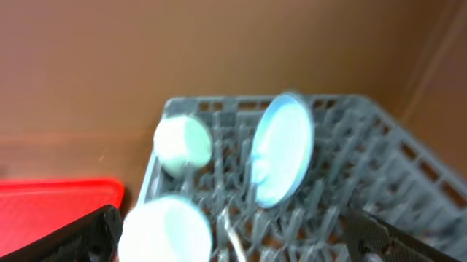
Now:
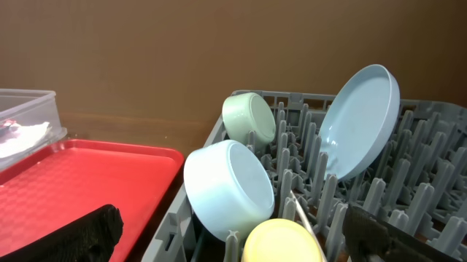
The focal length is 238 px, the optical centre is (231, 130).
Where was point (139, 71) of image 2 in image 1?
[54, 86]
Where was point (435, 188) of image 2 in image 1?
[344, 192]
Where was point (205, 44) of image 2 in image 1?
[127, 54]
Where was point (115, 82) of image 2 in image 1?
[26, 100]
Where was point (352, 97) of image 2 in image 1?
[279, 116]
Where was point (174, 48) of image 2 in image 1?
[91, 59]
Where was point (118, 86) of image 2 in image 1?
[31, 103]
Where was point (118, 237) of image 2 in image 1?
on the gripper
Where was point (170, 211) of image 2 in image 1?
out of view
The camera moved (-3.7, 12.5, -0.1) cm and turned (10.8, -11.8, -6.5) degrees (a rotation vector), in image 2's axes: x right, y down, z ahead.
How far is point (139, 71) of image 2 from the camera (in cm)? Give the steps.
Match in image 1: (54, 86)
Lens distortion: small
Without the rotation = (54, 86) rotated by (-10.8, 11.8, 6.5) degrees = (126, 119)
Shift in y = 119 - 71 = 48 px
Pixels from centre = 119 - 130 = -11 px
Depth = (focal length · move down - pixels from centre · move ahead) / shift = (238 · 12.5 - (-11) · (-0.1)) / 48 = (2975 - 1.1) / 48 = 2973.9 / 48 = 62.0 cm
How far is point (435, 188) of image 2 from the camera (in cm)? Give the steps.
Match in image 1: (344, 192)
Lens distortion: small
Without the rotation = (344, 192) rotated by (-10.8, 11.8, 6.5) degrees = (412, 275)
Shift in y = 275 - 188 = 87 px
Pixels from centre = 275 - 130 = 145 px
Depth = (focal length · move down - pixels from centre · move ahead) / shift = (238 · 12.5 - 145 · (-0.1)) / 87 = (2975 - (-14.5)) / 87 = 2989.5 / 87 = 34.4 cm
